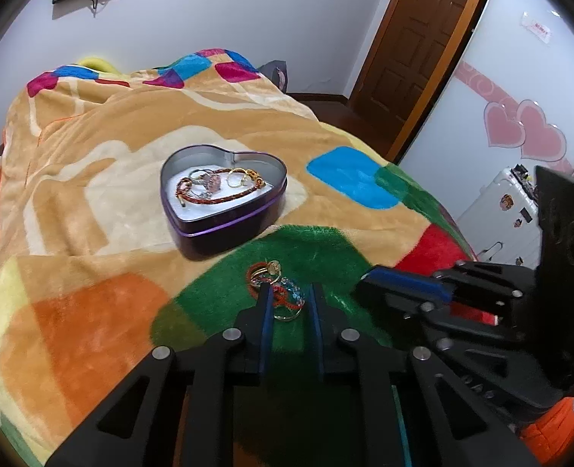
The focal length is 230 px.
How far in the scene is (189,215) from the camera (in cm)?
13.4

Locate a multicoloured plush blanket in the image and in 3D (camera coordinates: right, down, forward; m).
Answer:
(102,199), at (-0.159, -0.029, 0.153)

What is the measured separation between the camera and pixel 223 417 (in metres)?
0.045

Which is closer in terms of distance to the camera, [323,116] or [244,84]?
[244,84]

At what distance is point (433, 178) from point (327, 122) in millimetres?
950

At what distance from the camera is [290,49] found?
4.210ft

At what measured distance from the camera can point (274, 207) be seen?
16.8 cm

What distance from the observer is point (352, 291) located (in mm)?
152

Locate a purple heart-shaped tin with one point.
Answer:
[231, 218]

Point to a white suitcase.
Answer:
(509, 214)

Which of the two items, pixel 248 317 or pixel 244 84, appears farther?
pixel 244 84

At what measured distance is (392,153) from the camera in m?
1.103

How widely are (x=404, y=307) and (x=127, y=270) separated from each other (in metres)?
0.171

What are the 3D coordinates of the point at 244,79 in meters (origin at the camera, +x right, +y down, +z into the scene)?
(-0.119, -0.423, 0.539)

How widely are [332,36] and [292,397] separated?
204.0 cm

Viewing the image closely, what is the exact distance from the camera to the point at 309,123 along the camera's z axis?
0.300 metres

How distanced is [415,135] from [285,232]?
1.160 meters

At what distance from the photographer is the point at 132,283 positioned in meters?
0.123

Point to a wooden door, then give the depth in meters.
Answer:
(414,50), 1.154 meters

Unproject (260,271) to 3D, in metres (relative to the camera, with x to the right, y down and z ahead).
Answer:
(-0.017, 0.025, 0.150)

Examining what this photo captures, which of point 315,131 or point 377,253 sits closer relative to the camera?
point 377,253
